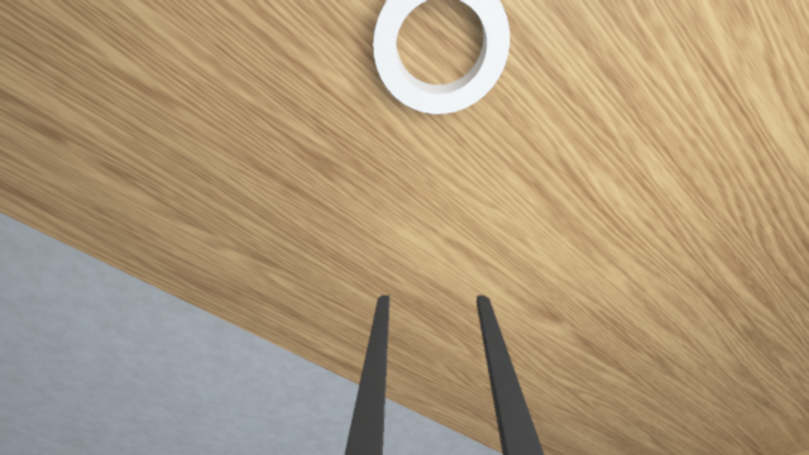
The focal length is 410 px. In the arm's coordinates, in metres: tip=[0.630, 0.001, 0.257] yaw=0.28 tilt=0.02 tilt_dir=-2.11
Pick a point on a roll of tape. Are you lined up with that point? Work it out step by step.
Roll of tape: pixel (448, 91)
Where the gripper would land: (422, 67)
Gap right in the picture ≈ 0.023 m
Gap up in the picture ≈ -0.016 m
Picture right, in the arm's axes = (cos(yaw), sin(yaw)) = (cos(0.28), sin(0.28)) = (0.961, 0.276)
Picture up, in the arm's axes = (-sin(yaw), cos(yaw)) = (-0.276, 0.961)
Move = gap right · picture right + gap up · picture up = 0.023 · (0.961, 0.276) + (-0.016) · (-0.276, 0.961) = (0.027, -0.009) m
Target = tip + move = (0.630, 0.001) + (0.027, -0.009) = (0.657, -0.008) m
Length of the move = √(0.027² + (-0.009)²) = 0.028 m
Lined up (within 0.02 m)? 0.028 ≥ 0.02, so no
